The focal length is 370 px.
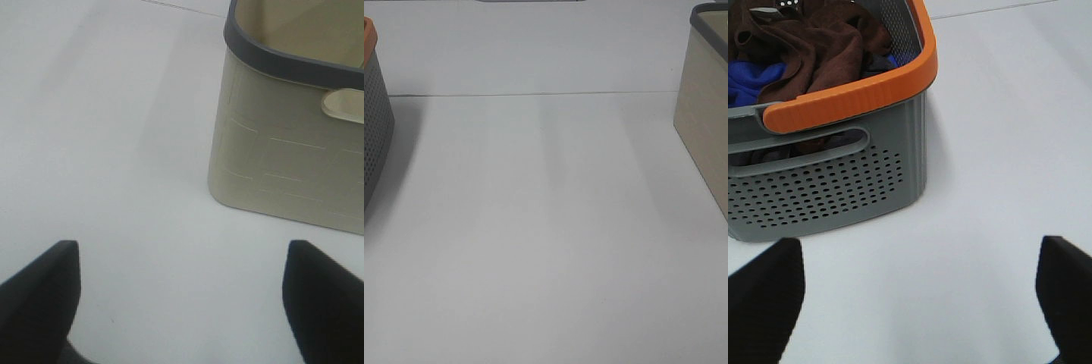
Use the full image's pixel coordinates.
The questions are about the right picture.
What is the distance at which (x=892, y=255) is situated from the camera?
0.397 metres

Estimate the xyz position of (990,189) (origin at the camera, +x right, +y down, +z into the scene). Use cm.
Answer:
(9.6, 0.9, 44.2)

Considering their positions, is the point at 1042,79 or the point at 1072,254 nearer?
the point at 1072,254

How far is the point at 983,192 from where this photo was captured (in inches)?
17.30

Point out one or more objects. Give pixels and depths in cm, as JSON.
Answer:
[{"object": "grey basket", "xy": [830, 189], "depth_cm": 35.6}, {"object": "towel", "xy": [815, 45], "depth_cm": 47.2}, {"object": "blue cloth", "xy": [739, 83], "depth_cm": 45.1}]

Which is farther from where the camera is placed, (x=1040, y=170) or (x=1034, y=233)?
(x=1040, y=170)

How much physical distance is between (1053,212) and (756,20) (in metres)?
0.413

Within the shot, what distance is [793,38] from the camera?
44.5cm

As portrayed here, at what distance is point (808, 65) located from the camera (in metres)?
0.436

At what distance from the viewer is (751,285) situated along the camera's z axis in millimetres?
89

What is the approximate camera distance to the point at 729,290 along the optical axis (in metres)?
0.087

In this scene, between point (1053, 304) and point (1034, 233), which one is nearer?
point (1053, 304)

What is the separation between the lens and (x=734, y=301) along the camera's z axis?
8.2 centimetres

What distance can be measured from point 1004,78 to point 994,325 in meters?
0.373

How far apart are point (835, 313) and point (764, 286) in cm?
28.9

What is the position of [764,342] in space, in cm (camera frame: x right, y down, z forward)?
(-3.6, 4.0, 9.6)

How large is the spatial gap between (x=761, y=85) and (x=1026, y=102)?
1.168 feet

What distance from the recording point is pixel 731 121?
268mm
